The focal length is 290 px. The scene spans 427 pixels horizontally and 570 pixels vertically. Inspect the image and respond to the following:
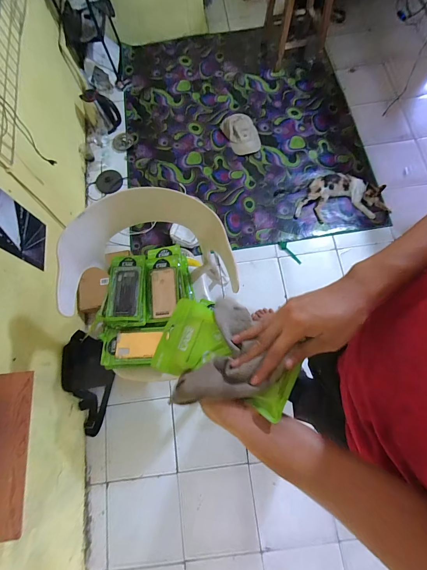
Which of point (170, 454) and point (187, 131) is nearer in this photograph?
point (170, 454)

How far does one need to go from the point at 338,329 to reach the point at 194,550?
127.7cm

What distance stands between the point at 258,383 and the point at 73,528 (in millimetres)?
1239

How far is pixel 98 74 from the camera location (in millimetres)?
1673

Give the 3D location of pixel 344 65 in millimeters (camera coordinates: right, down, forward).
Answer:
(825, -1381, 1816)

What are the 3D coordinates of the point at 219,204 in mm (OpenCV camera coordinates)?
(30, -433, 1552)

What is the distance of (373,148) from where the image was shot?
1.643 m

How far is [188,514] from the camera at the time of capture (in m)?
1.154

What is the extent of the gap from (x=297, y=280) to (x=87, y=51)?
5.704 ft

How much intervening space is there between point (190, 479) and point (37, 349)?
2.610ft

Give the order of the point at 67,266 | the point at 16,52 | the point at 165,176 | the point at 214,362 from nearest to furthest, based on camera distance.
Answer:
the point at 214,362 → the point at 67,266 → the point at 16,52 → the point at 165,176

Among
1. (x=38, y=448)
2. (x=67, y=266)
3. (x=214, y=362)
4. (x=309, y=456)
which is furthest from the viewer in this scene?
(x=38, y=448)

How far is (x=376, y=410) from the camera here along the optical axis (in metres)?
0.351

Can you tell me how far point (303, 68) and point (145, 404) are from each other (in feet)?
7.022

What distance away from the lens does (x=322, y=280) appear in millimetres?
1433

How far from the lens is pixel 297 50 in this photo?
179.7 cm

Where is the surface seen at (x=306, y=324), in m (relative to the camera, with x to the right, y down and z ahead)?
(0.104, 0.044, 0.323)

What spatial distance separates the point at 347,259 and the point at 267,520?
1191 millimetres

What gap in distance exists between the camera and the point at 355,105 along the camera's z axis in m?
1.745

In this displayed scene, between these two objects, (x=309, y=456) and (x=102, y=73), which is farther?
(x=102, y=73)

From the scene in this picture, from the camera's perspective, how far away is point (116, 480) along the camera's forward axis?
3.923ft

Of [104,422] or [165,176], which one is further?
[165,176]

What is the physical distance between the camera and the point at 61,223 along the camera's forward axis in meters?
1.265
